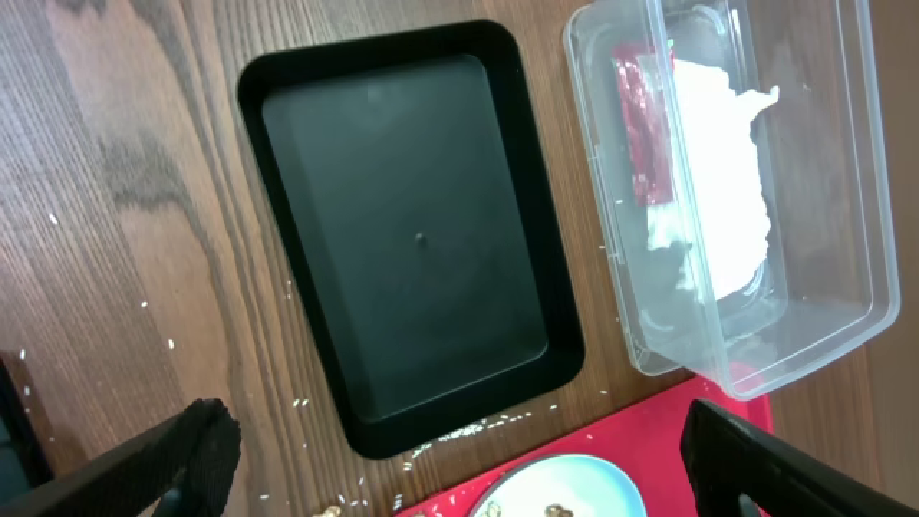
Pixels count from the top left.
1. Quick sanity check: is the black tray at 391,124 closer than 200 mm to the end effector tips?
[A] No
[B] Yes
[A] No
